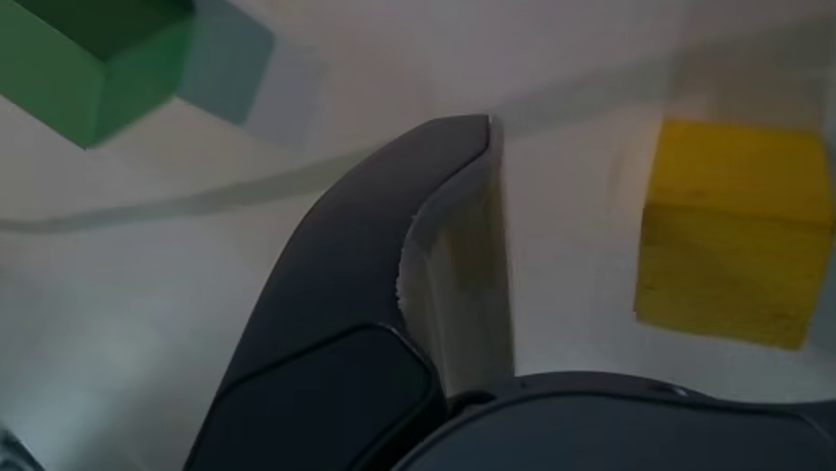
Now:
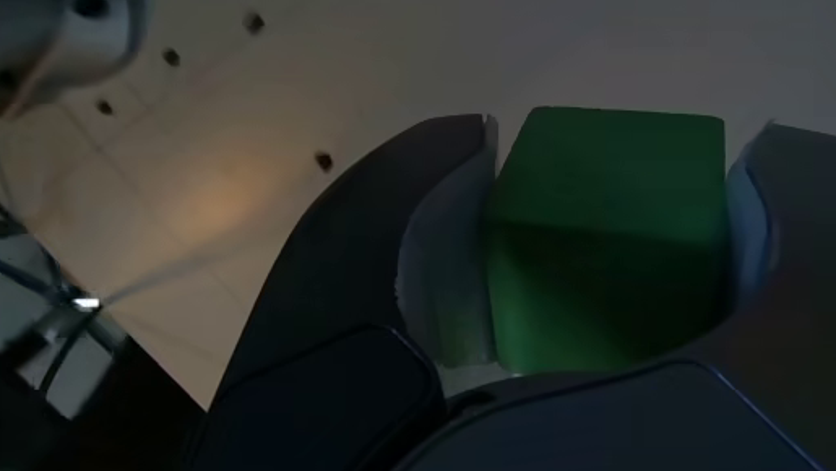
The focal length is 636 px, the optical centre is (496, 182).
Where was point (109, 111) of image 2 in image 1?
out of view
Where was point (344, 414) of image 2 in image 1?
on the gripper
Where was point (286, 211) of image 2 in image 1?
out of view
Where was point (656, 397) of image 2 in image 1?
on the gripper
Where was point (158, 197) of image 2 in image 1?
out of view
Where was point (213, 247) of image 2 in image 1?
out of view
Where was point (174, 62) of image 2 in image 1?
out of view
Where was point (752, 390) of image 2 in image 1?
on the gripper
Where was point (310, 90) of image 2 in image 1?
out of view
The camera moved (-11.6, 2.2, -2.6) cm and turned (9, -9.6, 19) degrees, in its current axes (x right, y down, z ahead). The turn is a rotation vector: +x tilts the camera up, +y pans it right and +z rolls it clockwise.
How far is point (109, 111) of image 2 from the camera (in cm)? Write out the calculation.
Match in image 1: out of view, so can't triangulate
Depth ≈ 31.5 cm
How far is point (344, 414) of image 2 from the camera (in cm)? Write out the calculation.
Match in image 1: it moves with the camera, so can't triangulate
Depth ≈ 6.5 cm
